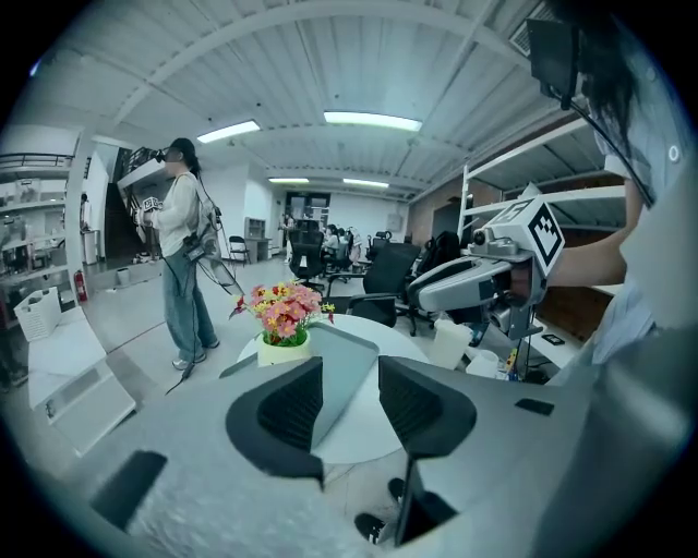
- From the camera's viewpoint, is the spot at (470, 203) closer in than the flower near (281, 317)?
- No.
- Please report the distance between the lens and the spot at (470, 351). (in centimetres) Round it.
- Approximately 116 centimeters.
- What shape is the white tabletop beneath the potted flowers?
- The white tabletop is round.
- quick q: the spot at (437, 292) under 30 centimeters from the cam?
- Yes.
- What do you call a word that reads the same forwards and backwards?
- A palindrome
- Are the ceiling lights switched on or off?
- Switched on
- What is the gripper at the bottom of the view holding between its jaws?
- Nothing
